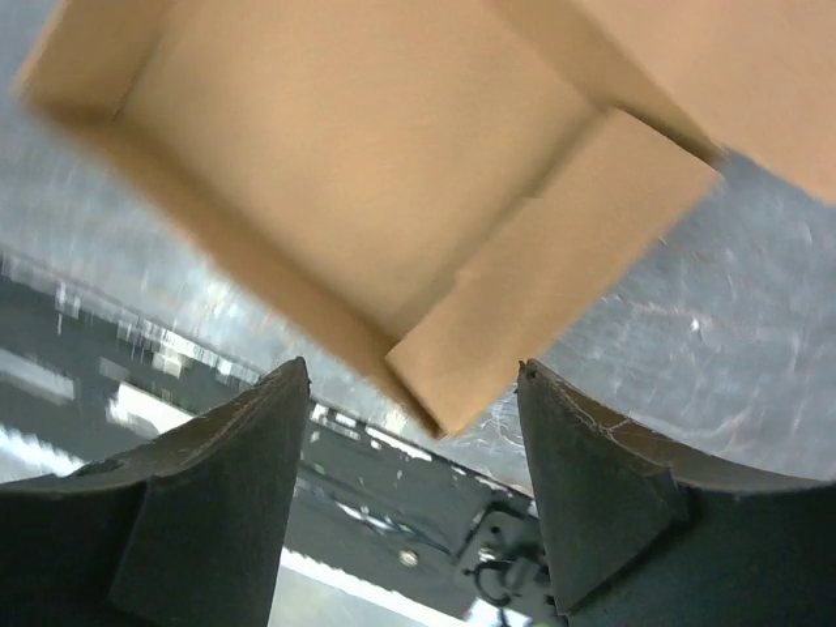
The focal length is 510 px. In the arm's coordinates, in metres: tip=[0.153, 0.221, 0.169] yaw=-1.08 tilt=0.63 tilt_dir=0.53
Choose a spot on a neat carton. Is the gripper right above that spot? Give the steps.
Neat carton: at (427, 176)
Going straight down, the gripper lands at: (421, 275)
Offset right in the image ~ 0.003 m
Offset up in the image ~ 0.056 m
Image right, in the arm's axes = (cos(yaw), sin(yaw)) = (cos(-1.08), sin(-1.08)) = (0.471, -0.882)
Image up, in the arm's axes = (-sin(yaw), cos(yaw)) = (0.882, 0.471)
Move = offset right * image right + offset up * image up = 0.003 * (0.471, -0.882) + 0.056 * (0.882, 0.471) = (0.051, 0.024) m
Target = tip + move = (0.153, 0.221) + (0.051, 0.024) = (0.204, 0.245) m
Length of the move = sqrt(0.051**2 + 0.024**2) = 0.056 m
Lined up (within 0.02 m)? 0.056 >= 0.02, so no
